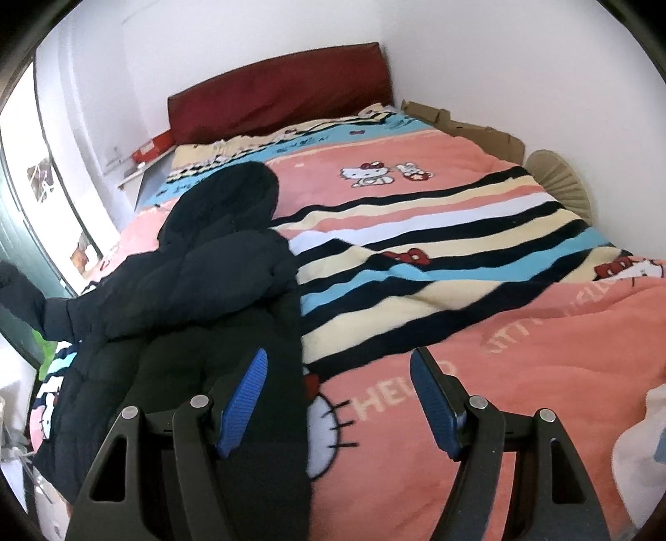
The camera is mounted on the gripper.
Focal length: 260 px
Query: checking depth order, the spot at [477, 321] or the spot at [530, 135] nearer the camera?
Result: spot at [477, 321]
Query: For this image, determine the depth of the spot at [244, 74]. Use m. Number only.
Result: 1.10
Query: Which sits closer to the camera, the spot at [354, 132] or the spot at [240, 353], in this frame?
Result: spot at [240, 353]
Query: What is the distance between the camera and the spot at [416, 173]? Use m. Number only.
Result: 0.65
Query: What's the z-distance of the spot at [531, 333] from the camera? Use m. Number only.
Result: 0.23
